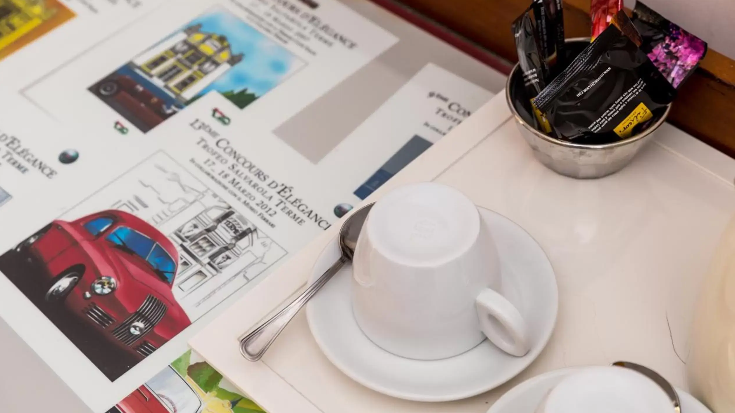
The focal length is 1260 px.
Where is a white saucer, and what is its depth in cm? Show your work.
Position in the image: (452, 370)
Endpoints: (324, 352), (557, 298)
Size in pixels = sqrt((557 - 324)^2 + (352 - 298)^2) = 239 px
True size ≈ 14.1 cm
Depth = focal length * true size / size in pixels = 1260 * 14.1 / 239 = 74.3 cm
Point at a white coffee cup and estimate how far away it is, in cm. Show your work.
Position in the image: (431, 277)
Endpoints: (383, 197), (471, 347)
Size in pixels = sqrt((471 - 383)^2 + (347 - 197)^2) = 174 px
True size ≈ 9.7 cm
Depth = focal length * true size / size in pixels = 1260 * 9.7 / 174 = 70.2 cm
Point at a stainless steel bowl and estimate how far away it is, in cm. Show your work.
Position in the image: (578, 152)
Endpoints: (510, 110), (631, 159)
Size in pixels = sqrt((631 - 510)^2 + (159 - 110)^2) = 131 px
True size ≈ 8.3 cm
Depth = focal length * true size / size in pixels = 1260 * 8.3 / 131 = 79.8 cm
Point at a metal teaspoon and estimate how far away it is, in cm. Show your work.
Position in the image: (291, 308)
Endpoints: (246, 357), (374, 203)
Size in pixels = sqrt((374 - 246)^2 + (357 - 203)^2) = 200 px
True size ≈ 12.0 cm
Depth = focal length * true size / size in pixels = 1260 * 12.0 / 200 = 75.6 cm
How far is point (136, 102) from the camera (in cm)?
97.9
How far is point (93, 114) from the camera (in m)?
0.971
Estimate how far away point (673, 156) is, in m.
0.823
